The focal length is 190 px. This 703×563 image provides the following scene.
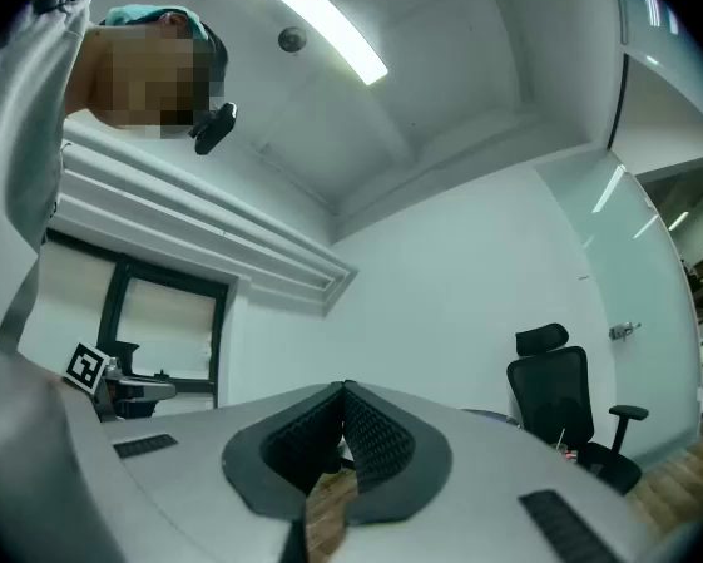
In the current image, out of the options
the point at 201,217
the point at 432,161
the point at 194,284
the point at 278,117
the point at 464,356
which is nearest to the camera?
the point at 201,217

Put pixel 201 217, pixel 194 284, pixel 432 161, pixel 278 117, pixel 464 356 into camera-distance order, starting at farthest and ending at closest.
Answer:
pixel 432 161 → pixel 278 117 → pixel 194 284 → pixel 464 356 → pixel 201 217

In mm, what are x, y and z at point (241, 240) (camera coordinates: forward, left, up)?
(1381, 888, 339)

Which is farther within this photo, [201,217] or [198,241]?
[198,241]

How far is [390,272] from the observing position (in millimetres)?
1772

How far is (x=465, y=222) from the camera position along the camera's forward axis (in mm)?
1448

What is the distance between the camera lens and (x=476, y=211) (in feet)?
4.61

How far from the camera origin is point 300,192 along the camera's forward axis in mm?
2238

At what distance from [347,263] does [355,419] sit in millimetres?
1787

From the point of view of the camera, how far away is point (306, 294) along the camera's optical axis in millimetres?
2032

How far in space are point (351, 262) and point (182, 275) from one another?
1653 millimetres

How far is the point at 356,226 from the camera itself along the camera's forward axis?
8.006 ft

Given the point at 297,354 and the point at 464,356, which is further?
the point at 297,354

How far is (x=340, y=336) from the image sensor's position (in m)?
1.91

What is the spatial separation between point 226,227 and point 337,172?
165.5cm

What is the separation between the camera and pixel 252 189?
1692 mm

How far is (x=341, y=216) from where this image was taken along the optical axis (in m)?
2.63

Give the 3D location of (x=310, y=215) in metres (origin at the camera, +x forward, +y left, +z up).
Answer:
(2.289, 0.519, 0.842)

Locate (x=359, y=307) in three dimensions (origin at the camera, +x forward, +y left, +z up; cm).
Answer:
(187.8, -7.6, -26.4)

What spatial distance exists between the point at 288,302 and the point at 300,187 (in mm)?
1490

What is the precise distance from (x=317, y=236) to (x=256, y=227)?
1.00 meters

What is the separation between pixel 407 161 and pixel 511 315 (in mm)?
2019

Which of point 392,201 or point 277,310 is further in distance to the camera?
point 392,201
